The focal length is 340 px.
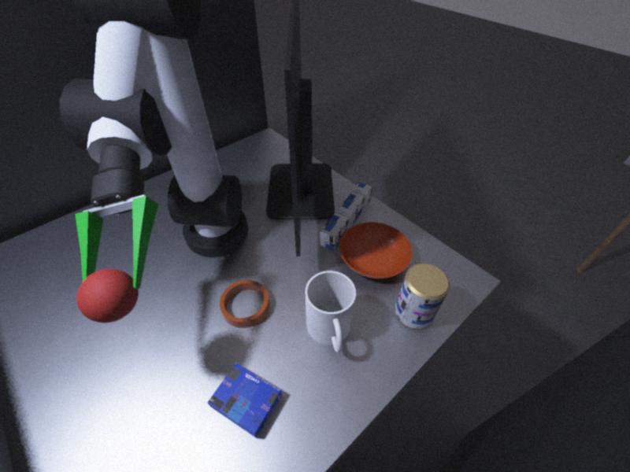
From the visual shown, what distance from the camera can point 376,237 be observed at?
772 mm

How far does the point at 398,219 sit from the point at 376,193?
1188mm

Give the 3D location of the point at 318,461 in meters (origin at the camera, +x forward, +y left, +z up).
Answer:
(0.492, -0.005, -0.328)

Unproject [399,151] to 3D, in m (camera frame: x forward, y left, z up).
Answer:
(2.268, -0.568, 0.568)

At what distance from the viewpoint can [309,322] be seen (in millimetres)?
586

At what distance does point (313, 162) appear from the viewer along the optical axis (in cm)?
98.1

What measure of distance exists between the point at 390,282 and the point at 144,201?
481mm

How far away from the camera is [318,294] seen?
2.045ft

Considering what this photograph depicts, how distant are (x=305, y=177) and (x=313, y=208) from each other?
0.078 metres

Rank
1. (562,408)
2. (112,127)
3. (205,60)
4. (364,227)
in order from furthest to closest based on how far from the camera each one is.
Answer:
(205,60) > (364,227) > (562,408) > (112,127)

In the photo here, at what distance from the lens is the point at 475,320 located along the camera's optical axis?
1431mm

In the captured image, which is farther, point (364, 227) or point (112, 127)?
point (364, 227)

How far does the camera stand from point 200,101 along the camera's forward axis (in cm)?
54.8

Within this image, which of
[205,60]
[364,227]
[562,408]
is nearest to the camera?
[562,408]

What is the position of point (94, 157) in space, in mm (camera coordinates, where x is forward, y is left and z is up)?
(500, 326, 116)

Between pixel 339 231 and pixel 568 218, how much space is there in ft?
5.687

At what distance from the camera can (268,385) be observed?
21.16 inches

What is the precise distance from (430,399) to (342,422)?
0.844 metres

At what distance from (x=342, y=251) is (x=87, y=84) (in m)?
0.518

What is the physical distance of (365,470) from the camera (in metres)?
1.079

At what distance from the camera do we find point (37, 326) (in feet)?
2.078

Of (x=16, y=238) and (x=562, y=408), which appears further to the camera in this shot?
(x=16, y=238)
